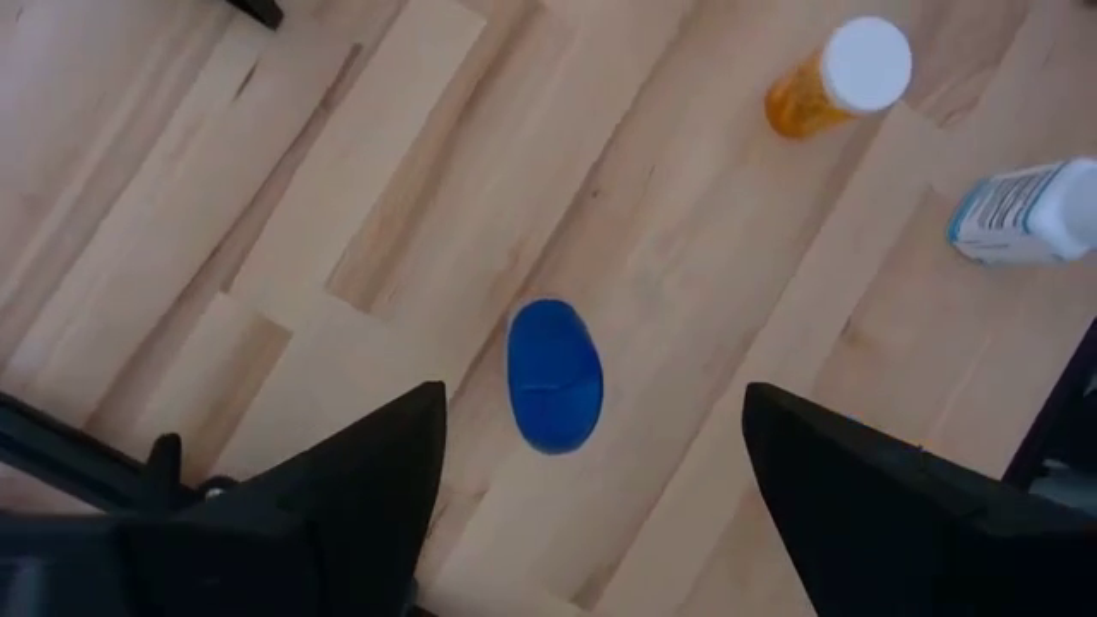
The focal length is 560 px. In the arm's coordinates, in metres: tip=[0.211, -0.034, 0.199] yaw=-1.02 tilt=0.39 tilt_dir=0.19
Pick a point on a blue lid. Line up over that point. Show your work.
Blue lid: pixel (554, 367)
Where the gripper would land: (534, 364)
Gap right in the picture: about 0.008 m
Gap up in the picture: about -0.001 m
Picture right, in the arm's axes = (cos(yaw), sin(yaw)) = (cos(-1.02), sin(-1.02)) = (0.523, -0.852)
Picture up, in the arm's axes = (-sin(yaw), cos(yaw)) = (0.852, 0.523)
Move = gap right * picture right + gap up * picture up = 0.008 * (0.523, -0.852) + (-0.001) * (0.852, 0.523) = (0.003, -0.007) m
Goal = tip + move = (0.211, -0.034) + (0.003, -0.007) = (0.214, -0.041) m
Distance to move = sqrt(0.003^2 + (-0.007)^2) = 0.008 m
Already lined up (within 0.02 m)? 0.008 < 0.02, so yes
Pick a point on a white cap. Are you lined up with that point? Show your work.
White cap: pixel (866, 62)
Where the gripper would land: (534, 364)
Gap right in the picture: about 0.164 m
Gap up in the picture: about 0.145 m
Picture right, in the arm's axes = (cos(yaw), sin(yaw)) = (cos(-1.02), sin(-1.02)) = (0.523, -0.852)
Picture up, in the arm's axes = (-sin(yaw), cos(yaw)) = (0.852, 0.523)
Move = gap right * picture right + gap up * picture up = 0.164 * (0.523, -0.852) + 0.145 * (0.852, 0.523) = (0.209, -0.064) m
Goal = tip + move = (0.211, -0.034) + (0.209, -0.064) = (0.420, -0.098) m
Distance to move = sqrt(0.209^2 + (-0.064)^2) = 0.219 m
Lined up (within 0.02 m)? 0.219 >= 0.02, so no
